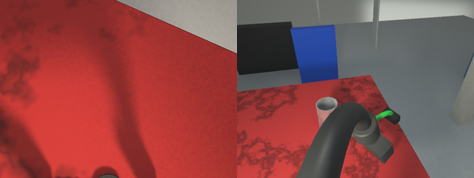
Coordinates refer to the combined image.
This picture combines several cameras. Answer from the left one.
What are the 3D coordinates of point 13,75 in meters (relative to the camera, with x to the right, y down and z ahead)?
(-0.081, -0.010, 0.168)

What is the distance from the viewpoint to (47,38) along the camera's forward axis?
174 mm

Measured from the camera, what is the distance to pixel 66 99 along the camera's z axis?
0.163 m

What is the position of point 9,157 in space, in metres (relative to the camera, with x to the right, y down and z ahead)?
(-0.078, 0.049, 0.154)

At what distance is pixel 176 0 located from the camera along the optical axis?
1.150 meters

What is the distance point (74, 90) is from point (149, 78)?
5.8 cm

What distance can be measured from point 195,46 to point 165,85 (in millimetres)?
39

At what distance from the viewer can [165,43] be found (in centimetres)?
17.4

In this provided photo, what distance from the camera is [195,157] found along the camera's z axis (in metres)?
0.154

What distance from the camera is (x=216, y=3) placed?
1.147m

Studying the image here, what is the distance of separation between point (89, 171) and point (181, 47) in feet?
0.380

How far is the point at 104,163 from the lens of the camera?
153 mm

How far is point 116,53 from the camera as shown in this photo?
0.563ft

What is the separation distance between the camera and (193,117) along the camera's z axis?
6.33 inches

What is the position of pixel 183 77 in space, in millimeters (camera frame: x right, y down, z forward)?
(49, -9, 167)
